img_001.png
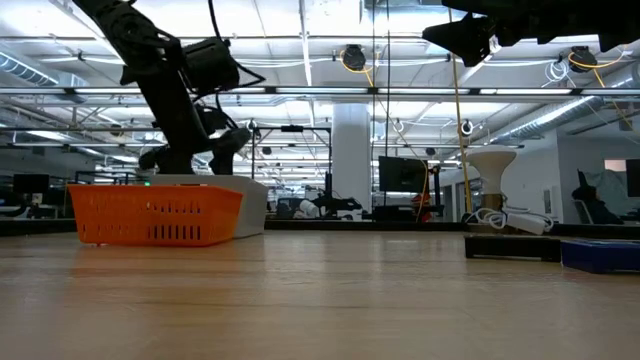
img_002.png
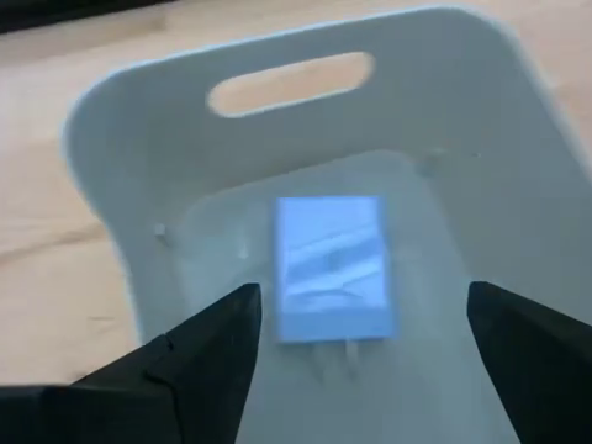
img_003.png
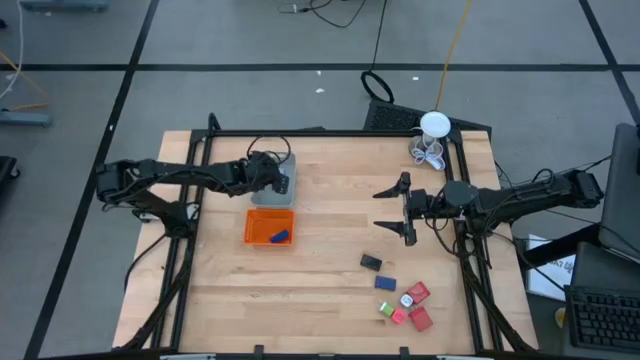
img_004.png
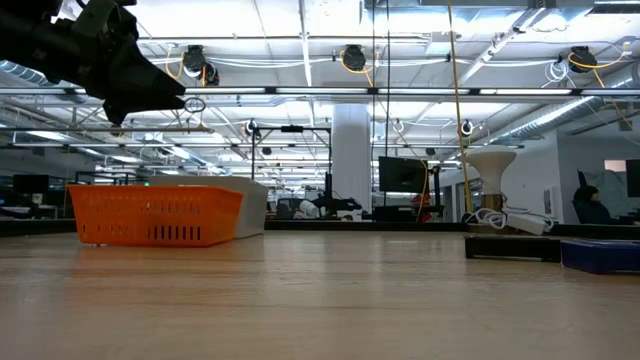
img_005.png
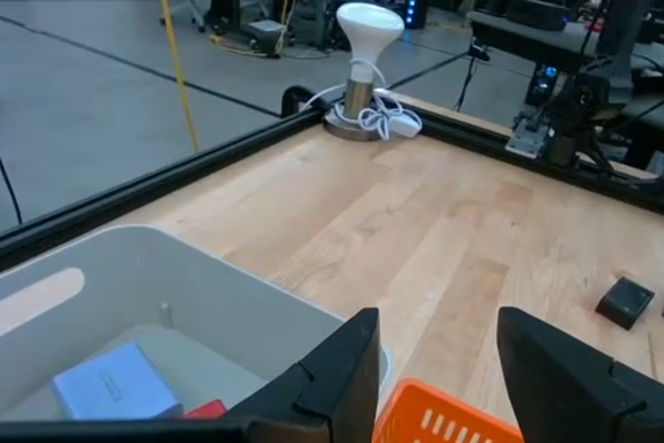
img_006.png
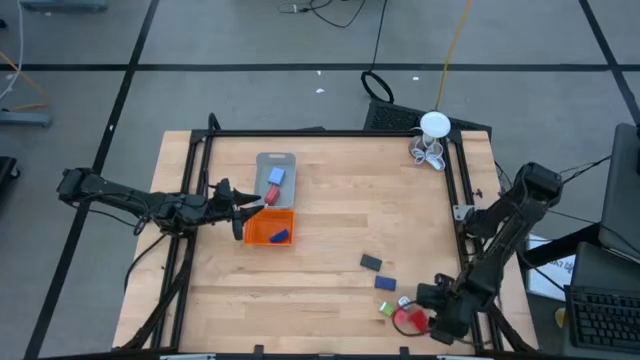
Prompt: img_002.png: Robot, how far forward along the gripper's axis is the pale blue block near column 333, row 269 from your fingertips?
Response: Approx. 4.0 centimeters.

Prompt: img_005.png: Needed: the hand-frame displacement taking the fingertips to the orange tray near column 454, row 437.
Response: 2.1 centimeters right, 12.5 centimeters down and 9.2 centimeters forward to get there.

